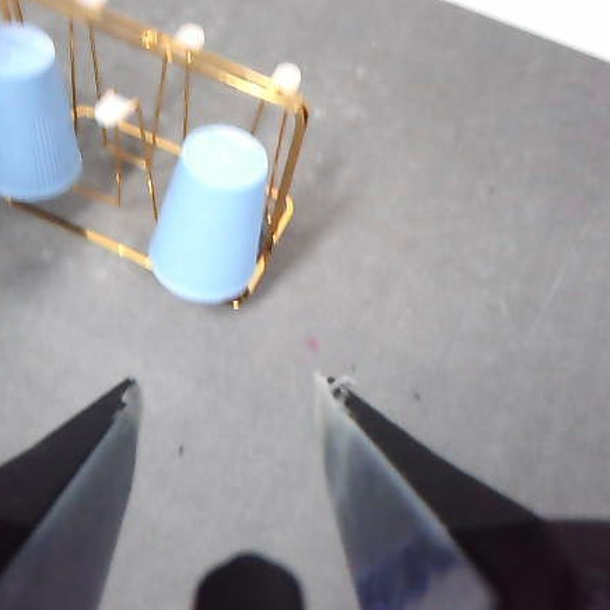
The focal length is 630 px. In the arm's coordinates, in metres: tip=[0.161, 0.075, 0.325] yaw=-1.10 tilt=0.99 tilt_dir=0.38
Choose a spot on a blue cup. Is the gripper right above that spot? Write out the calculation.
Blue cup: pixel (25, 161)
Spot straight below the gripper: (158, 603)
Offset right in the picture ≈ -0.124 m
Offset up in the picture ≈ 0.273 m
Picture right, in the arm's axes = (cos(yaw), sin(yaw)) = (cos(-1.10), sin(-1.10)) = (0.454, -0.891)
Picture up, in the arm's axes = (-sin(yaw), cos(yaw)) = (0.891, 0.454)
Move = offset right × picture right + offset up × picture up = -0.124 × (0.454, -0.891) + 0.273 × (0.891, 0.454) = (0.187, 0.234) m
New position = tip + move = (0.161, 0.075) + (0.187, 0.234) = (0.348, 0.309) m
Length of the move = √(0.187² + 0.234²) = 0.300 m
Lined up (within 0.02 m)? 0.300 ≥ 0.02, so no
